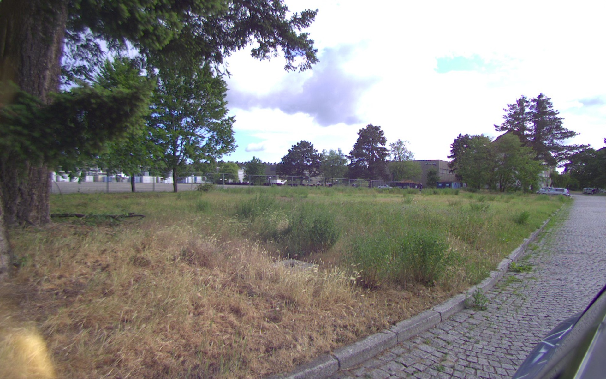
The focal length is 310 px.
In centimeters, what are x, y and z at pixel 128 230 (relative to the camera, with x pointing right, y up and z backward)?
(-350, -87, -645)

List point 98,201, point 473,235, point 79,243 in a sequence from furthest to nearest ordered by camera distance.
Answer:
1. point 98,201
2. point 473,235
3. point 79,243

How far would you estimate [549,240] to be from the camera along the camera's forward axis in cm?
931

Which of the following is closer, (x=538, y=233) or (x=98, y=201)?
(x=538, y=233)

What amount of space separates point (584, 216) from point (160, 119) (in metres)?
27.5

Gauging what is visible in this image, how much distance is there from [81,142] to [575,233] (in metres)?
13.8

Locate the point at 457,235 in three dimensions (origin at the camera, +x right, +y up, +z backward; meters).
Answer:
(3.85, -1.16, -7.60)

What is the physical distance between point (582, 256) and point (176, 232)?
862 centimetres

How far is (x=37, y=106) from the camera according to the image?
376 centimetres

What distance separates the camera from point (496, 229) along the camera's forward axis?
8.48 metres

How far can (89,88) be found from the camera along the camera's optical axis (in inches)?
130

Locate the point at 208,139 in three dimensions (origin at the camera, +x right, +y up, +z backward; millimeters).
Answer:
(-6829, 3366, -23683)

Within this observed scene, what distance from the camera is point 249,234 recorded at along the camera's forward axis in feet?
23.6

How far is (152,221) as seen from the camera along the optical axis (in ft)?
24.7

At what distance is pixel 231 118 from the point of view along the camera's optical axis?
24.2 m

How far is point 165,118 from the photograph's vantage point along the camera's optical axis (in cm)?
2273

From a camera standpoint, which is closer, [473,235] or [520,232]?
[473,235]

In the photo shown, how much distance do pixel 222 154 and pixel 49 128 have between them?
72.0ft

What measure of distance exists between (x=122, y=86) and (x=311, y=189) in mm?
30786

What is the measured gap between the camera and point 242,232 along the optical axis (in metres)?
7.34

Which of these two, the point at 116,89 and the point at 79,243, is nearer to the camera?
the point at 116,89

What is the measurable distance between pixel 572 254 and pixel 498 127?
74.0 metres

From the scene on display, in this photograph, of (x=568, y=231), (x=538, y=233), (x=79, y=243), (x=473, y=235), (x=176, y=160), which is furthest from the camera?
(x=176, y=160)
